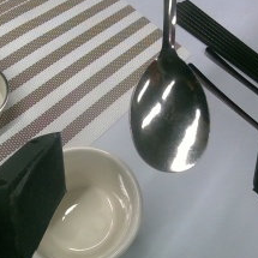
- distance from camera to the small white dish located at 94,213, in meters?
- approx. 0.189 meters
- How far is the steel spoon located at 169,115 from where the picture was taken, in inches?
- approx. 4.3 inches
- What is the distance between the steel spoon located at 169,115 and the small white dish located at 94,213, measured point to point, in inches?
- approx. 4.4 inches
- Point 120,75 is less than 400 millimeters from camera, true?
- yes
